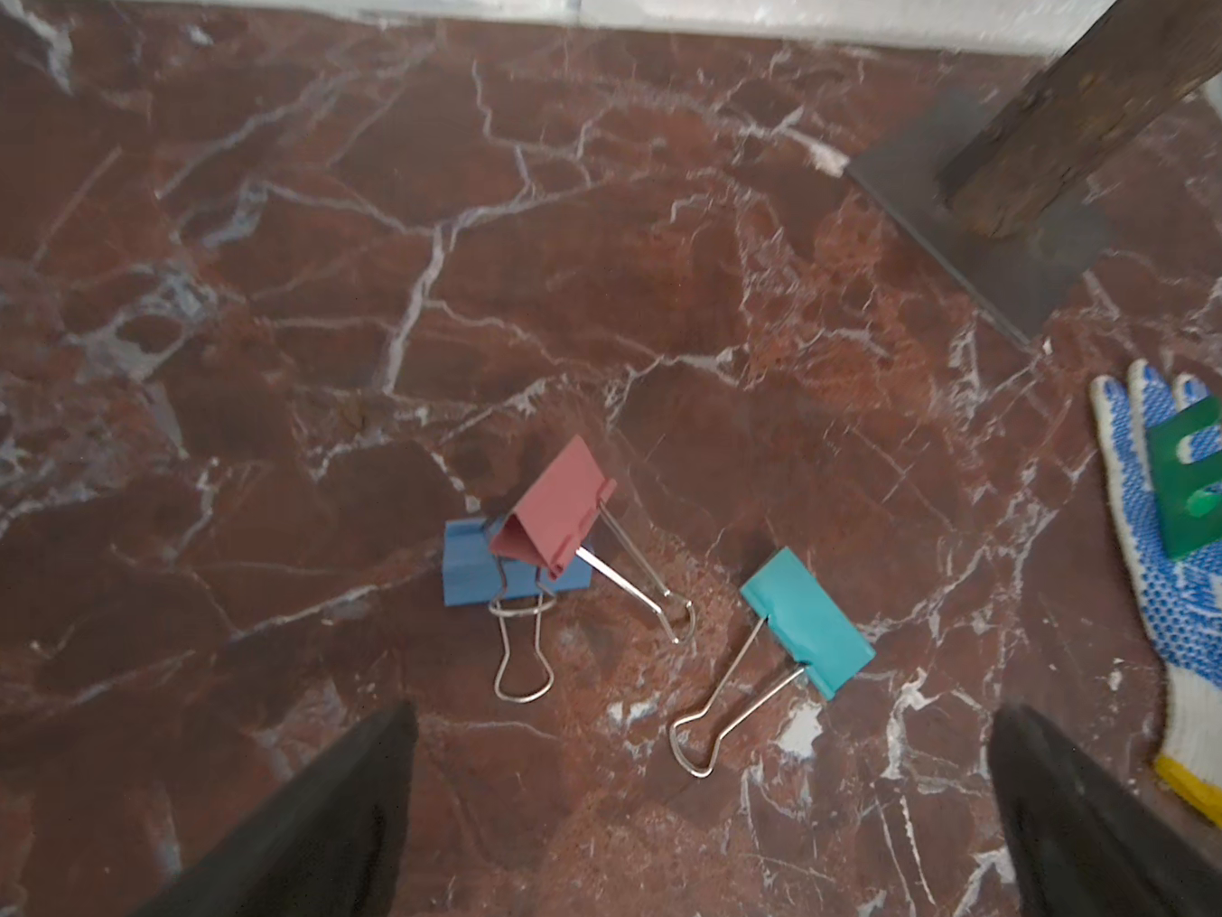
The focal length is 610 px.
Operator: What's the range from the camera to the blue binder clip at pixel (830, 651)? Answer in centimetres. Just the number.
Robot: 23.3
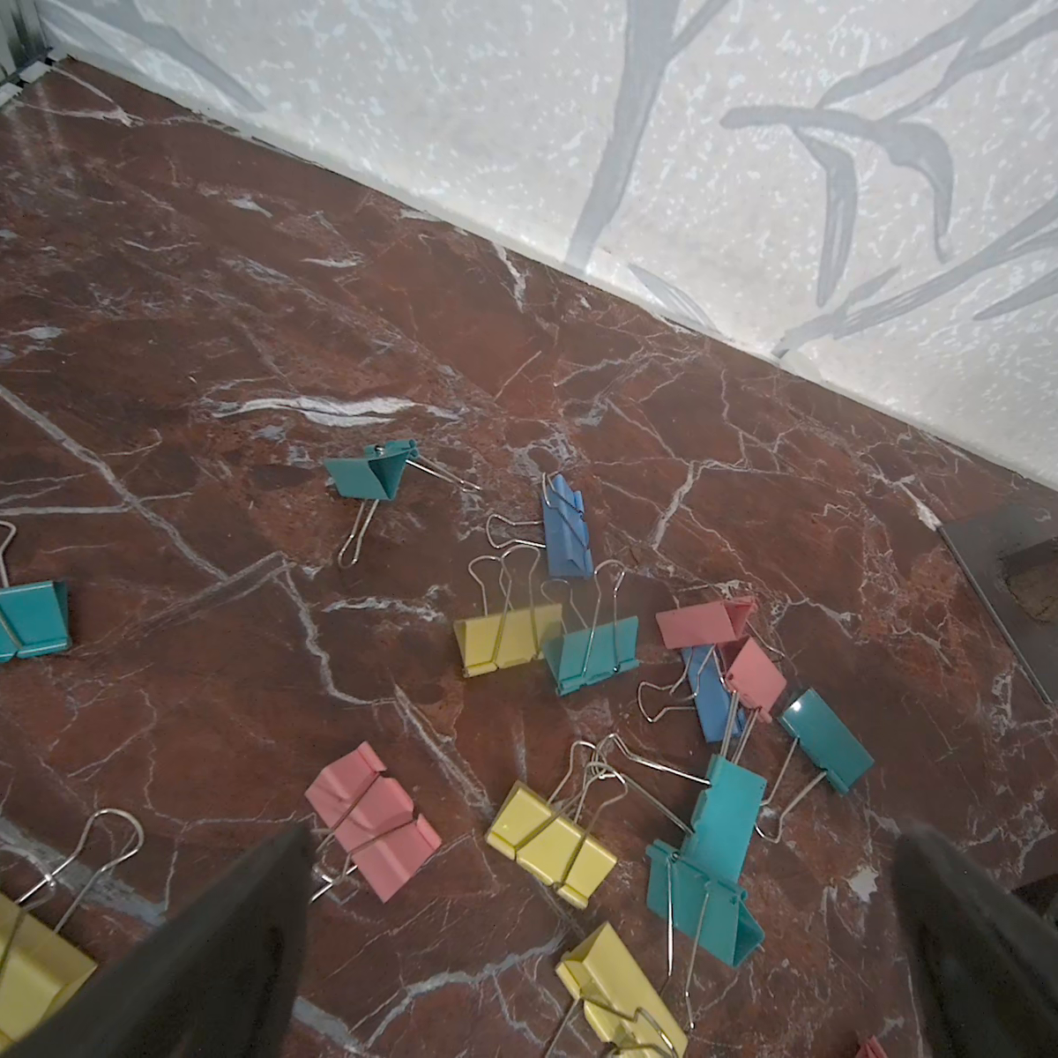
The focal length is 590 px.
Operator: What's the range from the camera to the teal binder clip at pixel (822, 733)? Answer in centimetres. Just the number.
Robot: 33.5
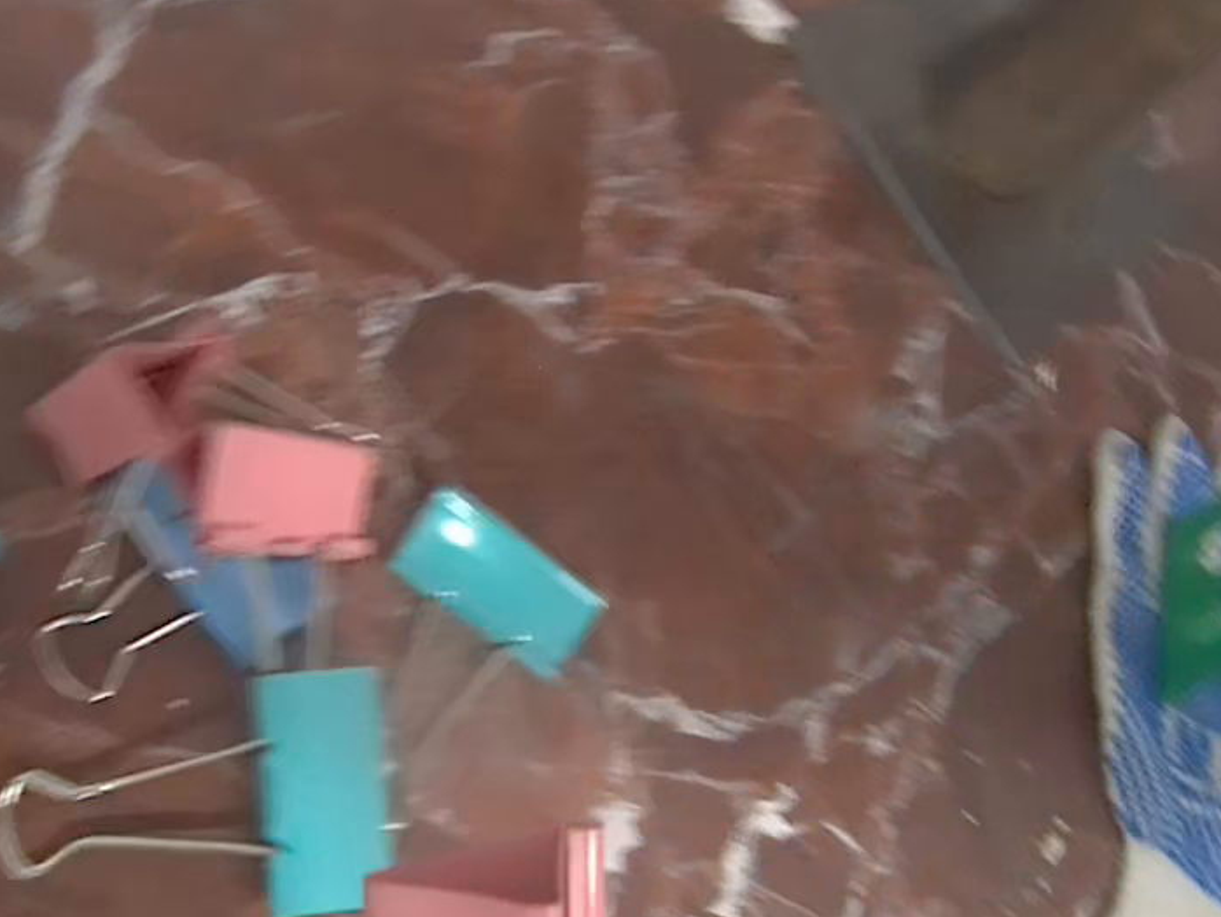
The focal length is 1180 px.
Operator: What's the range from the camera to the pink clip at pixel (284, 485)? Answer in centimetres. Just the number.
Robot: 27.2
